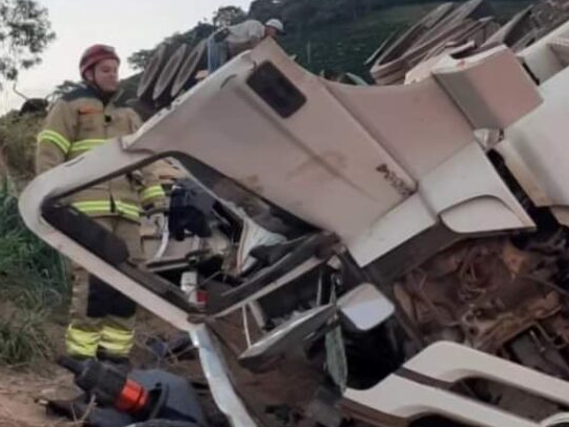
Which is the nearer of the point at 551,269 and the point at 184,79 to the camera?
the point at 551,269

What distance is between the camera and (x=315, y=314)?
353 centimetres

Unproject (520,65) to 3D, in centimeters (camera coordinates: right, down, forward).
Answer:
(71, -45, 350)

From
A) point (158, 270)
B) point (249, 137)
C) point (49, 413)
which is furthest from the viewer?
point (158, 270)

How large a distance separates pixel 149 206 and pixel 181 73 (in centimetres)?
85

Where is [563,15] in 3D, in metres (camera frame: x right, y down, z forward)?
(1.04, -0.74, 4.29)

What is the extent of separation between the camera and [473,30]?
189 inches

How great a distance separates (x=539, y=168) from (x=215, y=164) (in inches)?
38.0

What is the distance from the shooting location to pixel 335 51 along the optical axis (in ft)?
28.1

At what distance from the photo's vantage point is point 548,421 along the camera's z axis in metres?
3.44

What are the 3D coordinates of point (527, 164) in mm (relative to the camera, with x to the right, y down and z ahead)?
(728, -147, 3468)

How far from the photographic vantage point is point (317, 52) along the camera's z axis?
680 centimetres

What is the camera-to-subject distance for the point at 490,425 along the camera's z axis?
3423 millimetres

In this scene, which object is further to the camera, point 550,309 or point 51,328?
point 51,328

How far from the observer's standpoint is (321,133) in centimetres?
347

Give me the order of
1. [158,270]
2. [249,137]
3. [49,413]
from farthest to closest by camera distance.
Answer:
[158,270] > [49,413] > [249,137]

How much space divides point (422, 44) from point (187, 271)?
1.49 metres

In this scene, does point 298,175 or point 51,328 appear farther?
point 51,328

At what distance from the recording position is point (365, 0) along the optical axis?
29342mm

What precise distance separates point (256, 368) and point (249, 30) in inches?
92.6

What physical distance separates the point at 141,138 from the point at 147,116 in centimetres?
332

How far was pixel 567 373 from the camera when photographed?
12.0ft

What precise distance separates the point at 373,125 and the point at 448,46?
108 cm
